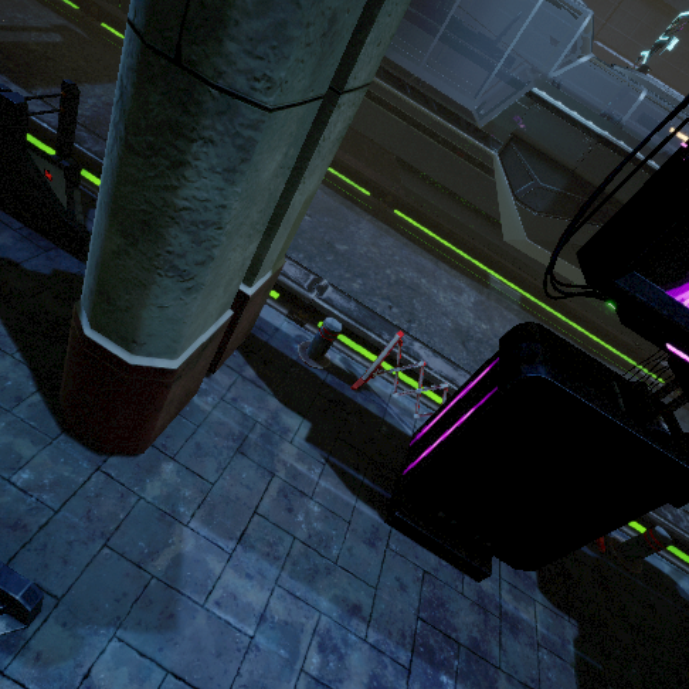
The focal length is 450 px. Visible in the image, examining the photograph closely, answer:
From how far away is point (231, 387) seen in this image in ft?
15.5

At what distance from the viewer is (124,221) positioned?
7.63 ft

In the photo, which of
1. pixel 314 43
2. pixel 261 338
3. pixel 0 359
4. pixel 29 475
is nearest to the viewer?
pixel 314 43

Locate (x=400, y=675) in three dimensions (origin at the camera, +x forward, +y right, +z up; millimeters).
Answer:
(3630, 422, -2551)

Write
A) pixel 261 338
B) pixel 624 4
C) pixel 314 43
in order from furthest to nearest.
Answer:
pixel 624 4 → pixel 261 338 → pixel 314 43

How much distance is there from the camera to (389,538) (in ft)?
14.5

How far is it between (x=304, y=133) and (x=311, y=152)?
504 millimetres

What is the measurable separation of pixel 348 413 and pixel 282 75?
3.93 m

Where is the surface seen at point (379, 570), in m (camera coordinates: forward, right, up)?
(4.14, 0.30, -2.01)

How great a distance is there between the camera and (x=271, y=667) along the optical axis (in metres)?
3.23

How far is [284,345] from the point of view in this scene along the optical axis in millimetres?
5550

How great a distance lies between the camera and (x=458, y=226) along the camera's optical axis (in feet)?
40.2

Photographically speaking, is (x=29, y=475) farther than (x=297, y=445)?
No

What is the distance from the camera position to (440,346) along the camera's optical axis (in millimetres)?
9473

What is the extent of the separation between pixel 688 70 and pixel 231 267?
95.0 feet

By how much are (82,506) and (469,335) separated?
342 inches

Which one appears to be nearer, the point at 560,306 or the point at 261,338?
the point at 261,338

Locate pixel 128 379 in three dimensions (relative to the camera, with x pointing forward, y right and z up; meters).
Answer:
(2.96, -1.45, -0.23)

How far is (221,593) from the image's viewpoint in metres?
3.38

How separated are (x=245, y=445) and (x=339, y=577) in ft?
4.62

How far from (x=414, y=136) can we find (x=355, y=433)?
848cm

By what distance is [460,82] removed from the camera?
12140mm

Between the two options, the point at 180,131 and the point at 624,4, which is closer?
the point at 180,131
